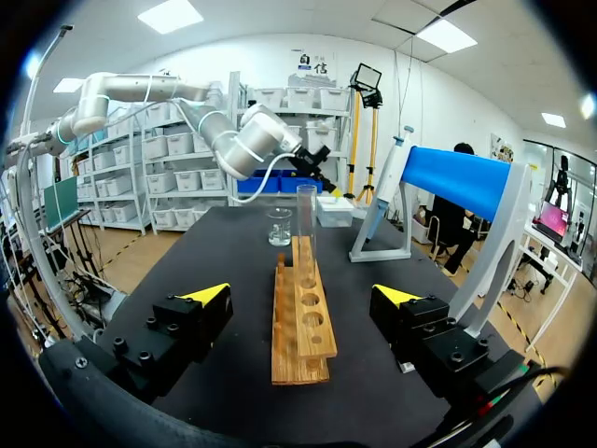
- Depth check: which is nearer the camera, pixel (404, 63) or pixel (303, 189)?
- Pixel (303, 189).
- Depth check: which is nearer the camera, the rack near (300, 313) or pixel (216, 281)?
- The rack near (300, 313).
- Depth check: which is nearer the camera, pixel (223, 96) or pixel (381, 119)?
- Pixel (223, 96).
- Depth check: which is nearer the camera, pixel (362, 345) or pixel (261, 287)?
- Pixel (362, 345).
